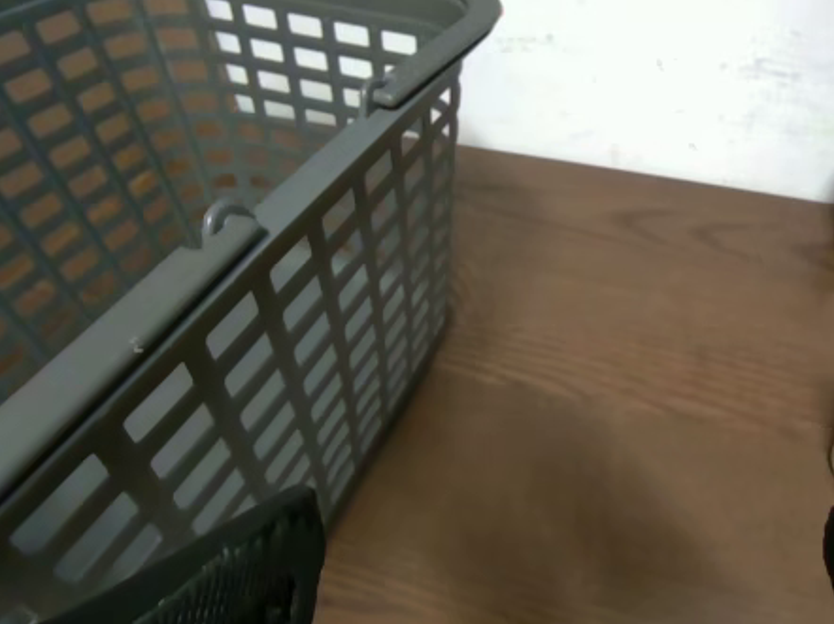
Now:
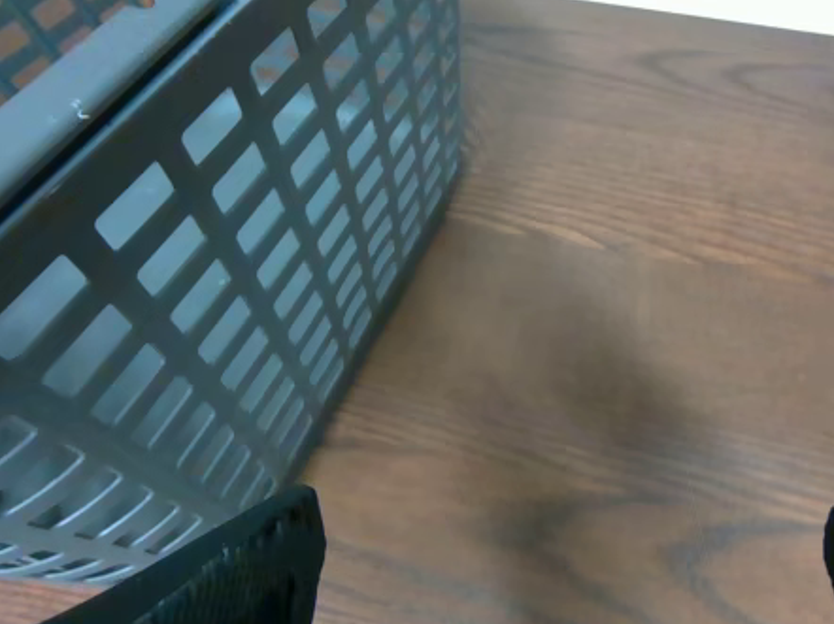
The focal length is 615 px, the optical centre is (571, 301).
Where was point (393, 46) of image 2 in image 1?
[392, 232]
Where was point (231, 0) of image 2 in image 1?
[264, 234]
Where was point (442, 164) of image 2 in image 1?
[430, 321]
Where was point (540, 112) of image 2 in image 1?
[523, 265]
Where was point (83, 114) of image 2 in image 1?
[139, 348]
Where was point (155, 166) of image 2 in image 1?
[181, 366]
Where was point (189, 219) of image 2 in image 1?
[202, 407]
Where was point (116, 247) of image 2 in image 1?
[137, 440]
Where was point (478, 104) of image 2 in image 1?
[465, 257]
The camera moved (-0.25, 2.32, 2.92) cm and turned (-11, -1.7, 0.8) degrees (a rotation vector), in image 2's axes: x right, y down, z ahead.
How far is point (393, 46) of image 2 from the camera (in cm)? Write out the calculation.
Same point in image 1: (392, 232)
Lens distortion: small
Without the rotation = (392, 232) rotated by (11, 1.7, -0.8) degrees = (403, 112)
Disparity in y = 112 − 46 = 66 px
Pixels from centre = 112 − 301 = -189 px
Depth = (focal length × move down − pixels from centre × move ahead) / disparity = (615 × 2.32 − (-189) × 2.92) / 66 = (1426.8 − (-551.88)) / 66 = 1978.68 / 66 = 30.0 cm
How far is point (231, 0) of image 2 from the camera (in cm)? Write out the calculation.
Same point in image 1: (264, 234)
Lens distortion: small
Without the rotation = (264, 234) rotated by (11, 1.7, -0.8) degrees = (273, 117)
Disparity in y = 117 − 0 = 117 px
Pixels from centre = 117 − 301 = -184 px
Depth = (focal length × move down − pixels from centre × move ahead) / disparity = (615 × 2.32 − (-184) × 2.92) / 117 = (1426.8 − (-537.28)) / 117 = 1964.08 / 117 = 16.8 cm
